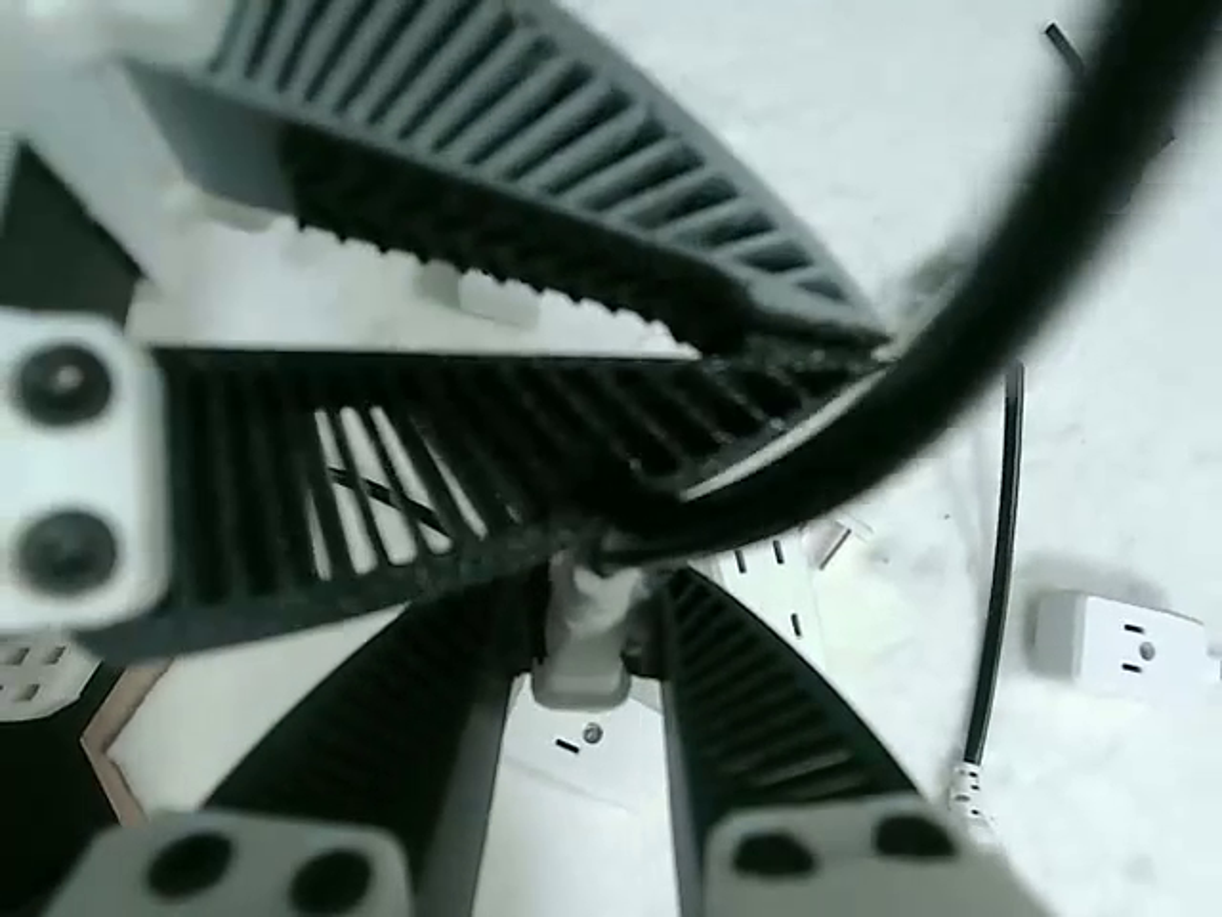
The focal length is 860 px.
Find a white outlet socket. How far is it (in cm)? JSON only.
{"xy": [1125, 646], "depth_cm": 25.9}
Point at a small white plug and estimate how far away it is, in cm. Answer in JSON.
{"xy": [581, 650], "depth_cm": 12.3}
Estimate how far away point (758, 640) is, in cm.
11.1
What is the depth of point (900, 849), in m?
0.07
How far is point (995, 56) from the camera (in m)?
0.33
